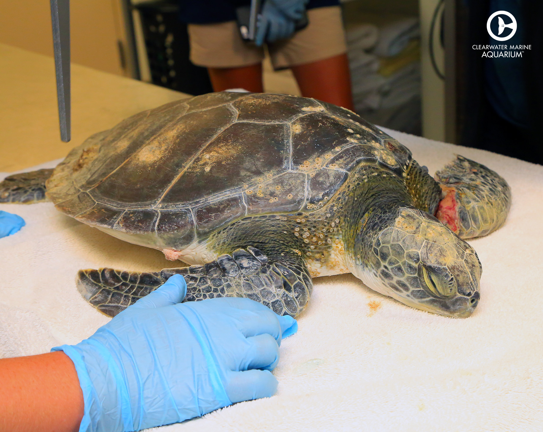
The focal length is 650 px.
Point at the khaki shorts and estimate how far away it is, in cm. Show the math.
Pixel: (279, 51)
Edge pixels: (190, 50), (343, 36)
Size in the image = √((343 - 190)² + (50 - 36)²) = 154 px
True size ≈ 40.0 cm
Distance from the camera = focal length · true size / size in the image = 650 · 40.0 / 154 = 168.8 cm
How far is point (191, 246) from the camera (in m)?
1.08
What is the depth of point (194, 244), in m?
1.08
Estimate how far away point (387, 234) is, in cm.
99.7
